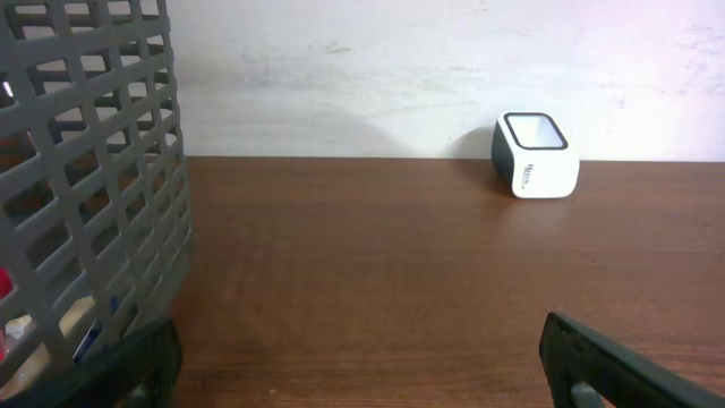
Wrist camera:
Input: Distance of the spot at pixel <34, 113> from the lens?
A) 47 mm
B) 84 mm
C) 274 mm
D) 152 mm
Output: D) 152 mm
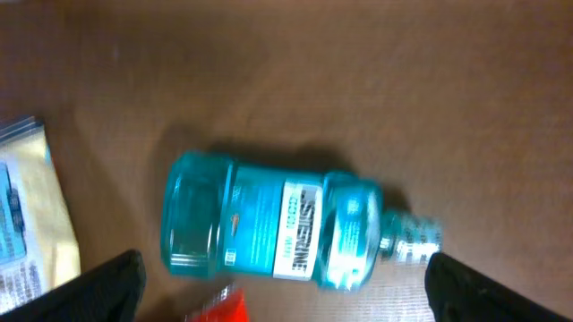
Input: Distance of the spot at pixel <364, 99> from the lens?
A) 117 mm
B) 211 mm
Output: B) 211 mm
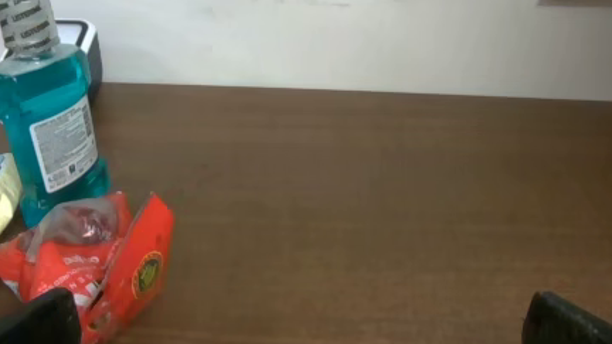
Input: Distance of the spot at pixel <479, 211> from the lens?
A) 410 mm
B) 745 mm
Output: A) 410 mm
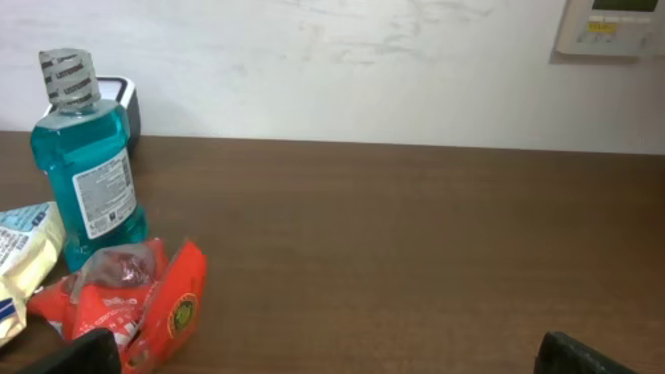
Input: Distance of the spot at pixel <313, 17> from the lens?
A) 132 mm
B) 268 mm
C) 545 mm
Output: C) 545 mm
